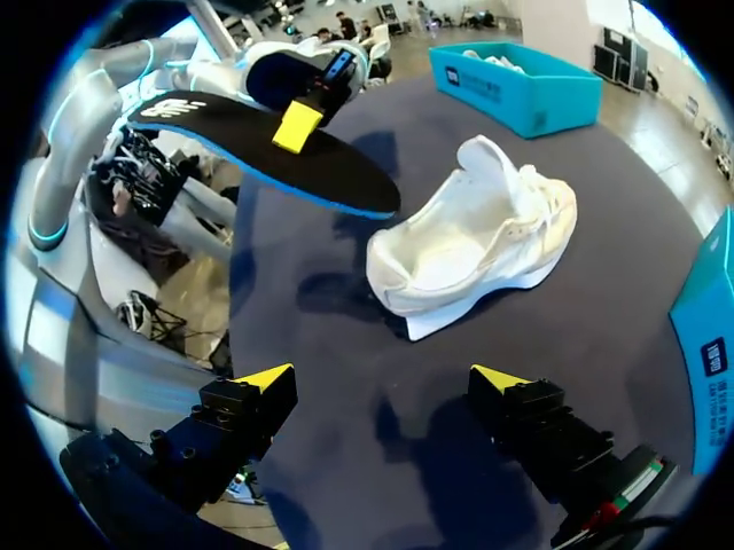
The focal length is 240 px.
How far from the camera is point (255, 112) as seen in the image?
131 millimetres

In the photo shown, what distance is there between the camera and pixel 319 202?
0.451 feet

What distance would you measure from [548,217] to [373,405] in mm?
273

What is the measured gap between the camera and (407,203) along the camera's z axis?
1.167ft

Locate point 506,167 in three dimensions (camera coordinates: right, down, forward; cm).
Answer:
(8.6, -8.0, 14.0)

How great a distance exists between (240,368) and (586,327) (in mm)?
483

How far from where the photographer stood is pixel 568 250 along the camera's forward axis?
251 millimetres

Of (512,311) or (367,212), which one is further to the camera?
(512,311)

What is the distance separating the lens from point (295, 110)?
133mm

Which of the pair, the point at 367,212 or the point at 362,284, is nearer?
the point at 367,212

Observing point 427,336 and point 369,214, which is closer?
point 369,214

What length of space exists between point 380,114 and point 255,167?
566 mm

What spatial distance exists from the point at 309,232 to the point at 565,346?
0.41 meters

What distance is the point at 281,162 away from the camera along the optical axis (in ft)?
0.42

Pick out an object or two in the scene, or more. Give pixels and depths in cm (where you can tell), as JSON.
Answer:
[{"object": "shoe", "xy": [482, 245]}, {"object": "insole", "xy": [334, 172], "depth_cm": 15.6}]

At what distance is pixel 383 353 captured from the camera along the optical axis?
268mm

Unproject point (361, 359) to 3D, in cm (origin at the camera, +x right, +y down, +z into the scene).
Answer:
(-2.5, 9.1, 27.2)

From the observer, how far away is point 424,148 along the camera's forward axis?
0.41 metres
